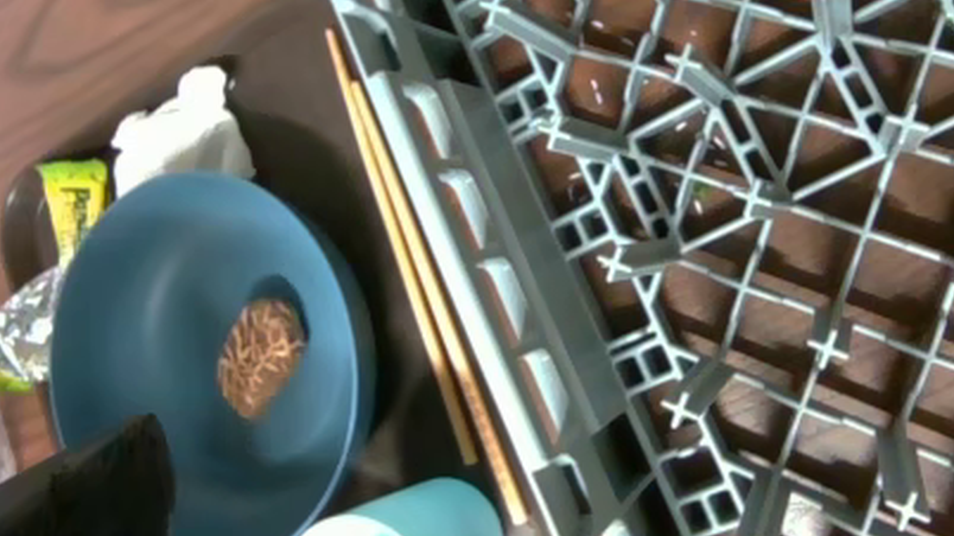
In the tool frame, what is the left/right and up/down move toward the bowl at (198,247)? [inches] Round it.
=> The sideways and vertical offset from the gripper's axis to the bowl at (198,247) is 8 in to the left and 5 in down.
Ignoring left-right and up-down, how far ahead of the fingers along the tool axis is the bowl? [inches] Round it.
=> The gripper's remaining advance to be level with the bowl is 12 in.
